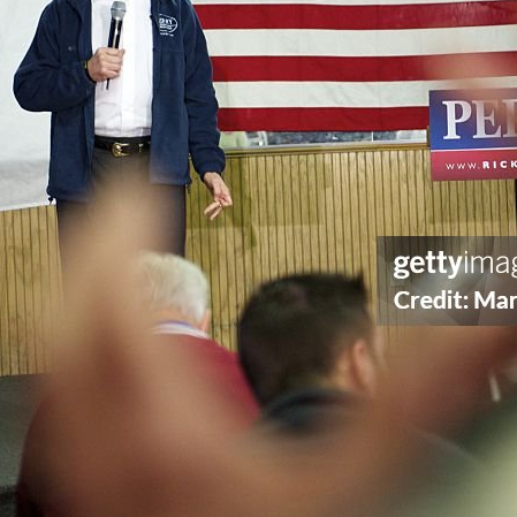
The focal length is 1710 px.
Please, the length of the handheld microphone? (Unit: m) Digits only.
0.26

